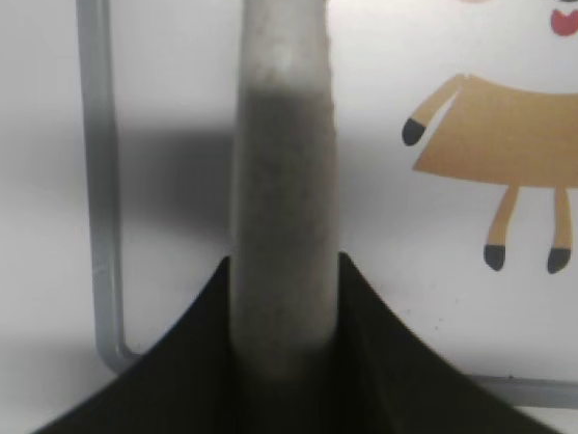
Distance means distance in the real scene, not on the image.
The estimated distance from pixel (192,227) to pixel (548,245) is 9.3 cm.
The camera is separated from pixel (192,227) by 13.8 cm.
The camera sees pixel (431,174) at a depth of 12.8 cm.
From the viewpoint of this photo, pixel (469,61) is 11.9 cm away.
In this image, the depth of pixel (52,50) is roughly 13.0 cm.
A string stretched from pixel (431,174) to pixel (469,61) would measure 2.8 cm.
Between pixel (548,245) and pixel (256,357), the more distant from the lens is pixel (548,245).
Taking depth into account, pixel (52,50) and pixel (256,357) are 9.6 cm apart.
